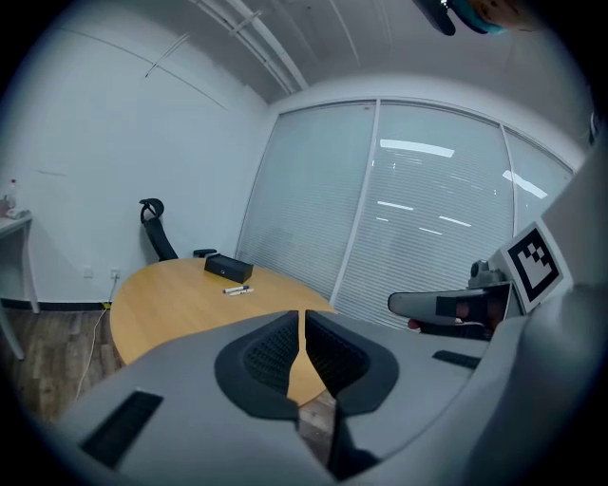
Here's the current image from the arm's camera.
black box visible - yes
